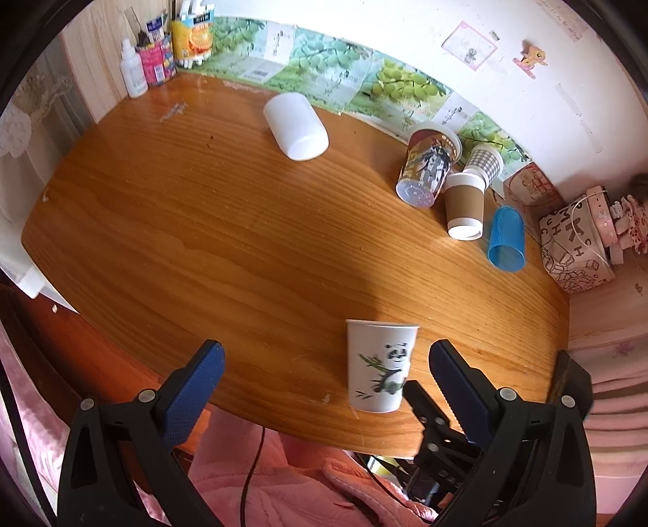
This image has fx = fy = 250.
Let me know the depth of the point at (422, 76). Around 0.306 meters
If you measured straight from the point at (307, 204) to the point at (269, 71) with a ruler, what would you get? Around 0.316 meters
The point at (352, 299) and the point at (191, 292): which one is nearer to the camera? The point at (191, 292)
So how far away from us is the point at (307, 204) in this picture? Around 0.288 meters
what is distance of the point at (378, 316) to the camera Around 0.272 meters
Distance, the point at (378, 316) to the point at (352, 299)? Around 0.036 meters
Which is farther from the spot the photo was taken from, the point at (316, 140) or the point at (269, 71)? The point at (269, 71)
